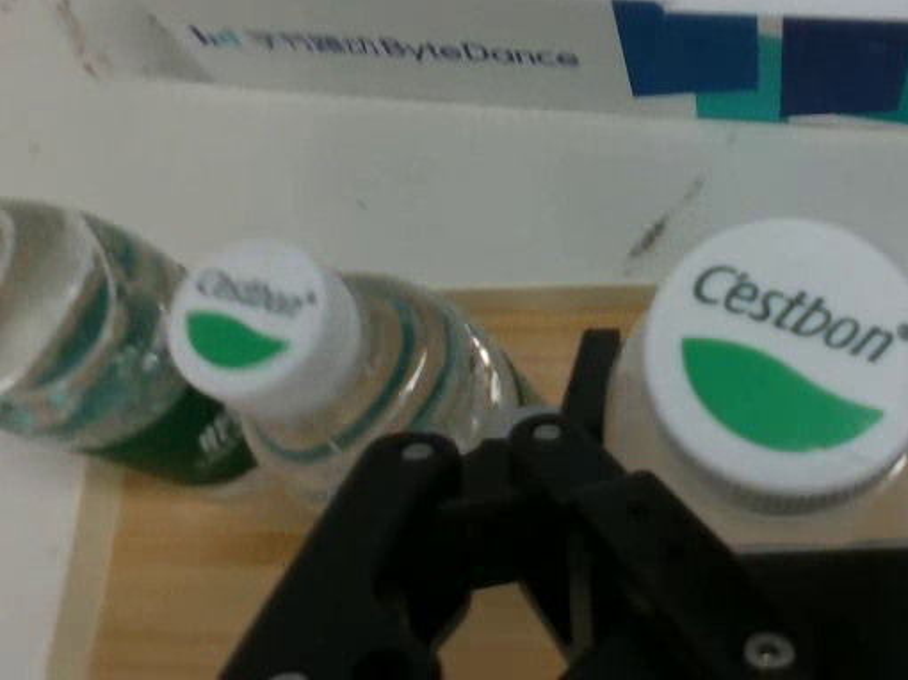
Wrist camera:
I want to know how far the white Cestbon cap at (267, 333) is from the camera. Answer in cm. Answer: 20 cm
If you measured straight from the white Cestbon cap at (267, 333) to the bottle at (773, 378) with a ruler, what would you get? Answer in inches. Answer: 4 in
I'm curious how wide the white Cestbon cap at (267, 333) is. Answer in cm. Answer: 4 cm
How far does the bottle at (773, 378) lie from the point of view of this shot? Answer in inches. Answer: 6 in
